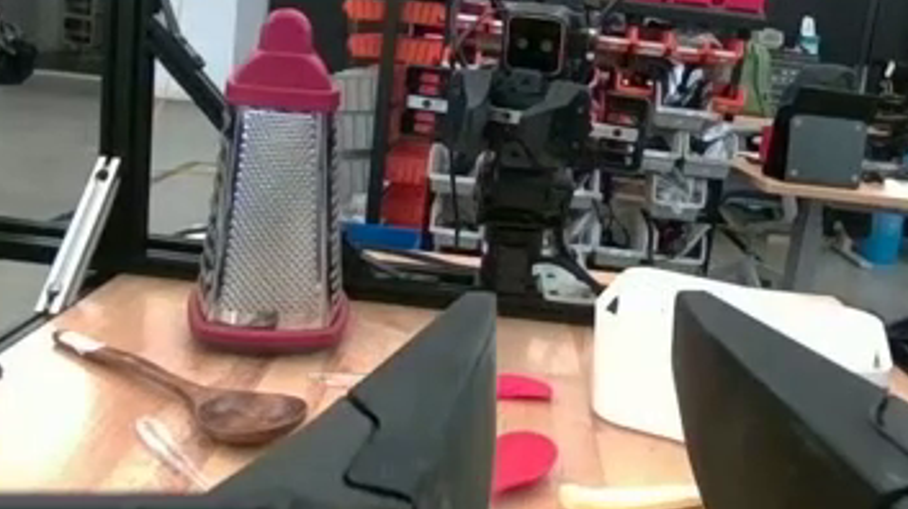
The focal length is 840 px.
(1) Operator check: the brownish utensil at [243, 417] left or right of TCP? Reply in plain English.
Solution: Compared with the jaws, the brownish utensil at [243, 417] is off to the left.
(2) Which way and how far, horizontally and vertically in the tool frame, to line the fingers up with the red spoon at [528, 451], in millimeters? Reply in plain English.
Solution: Aligning the claw with the red spoon at [528, 451] in the gripper frame takes 6 millimeters to the right and 285 millimeters down.
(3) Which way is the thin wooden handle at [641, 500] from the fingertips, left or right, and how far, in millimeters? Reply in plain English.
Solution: Relative to the jaws, the side-to-side position of the thin wooden handle at [641, 500] is 69 millimeters to the right.
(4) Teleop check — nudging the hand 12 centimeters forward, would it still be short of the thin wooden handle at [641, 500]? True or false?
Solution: true
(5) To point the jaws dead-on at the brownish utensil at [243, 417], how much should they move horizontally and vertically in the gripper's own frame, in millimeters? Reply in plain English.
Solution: The alignment correction needed for the brownish utensil at [243, 417] in gripper coordinates is 167 millimeters to the left and 254 millimeters down.
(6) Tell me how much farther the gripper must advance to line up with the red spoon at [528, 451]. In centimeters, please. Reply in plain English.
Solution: In the gripper's forward direction, the gap from the tips to the red spoon at [528, 451] measures 33.6 centimeters.
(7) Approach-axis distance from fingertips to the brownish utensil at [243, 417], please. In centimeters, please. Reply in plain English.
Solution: Counting only the direction the gripper points, the brownish utensil at [243, 417] is ahead of the jaw tips by 32.7 centimeters.
